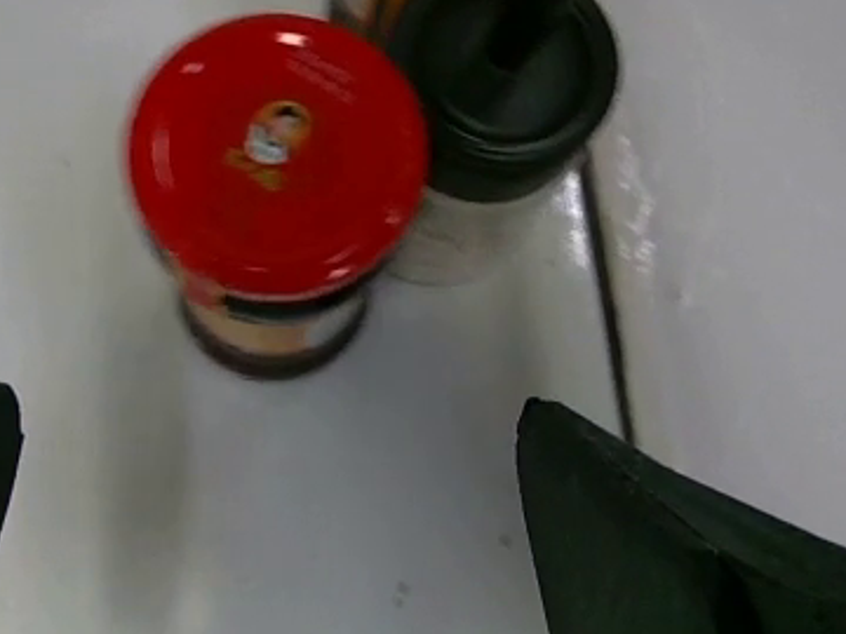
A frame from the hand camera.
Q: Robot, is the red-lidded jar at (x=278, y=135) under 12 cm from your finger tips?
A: Yes
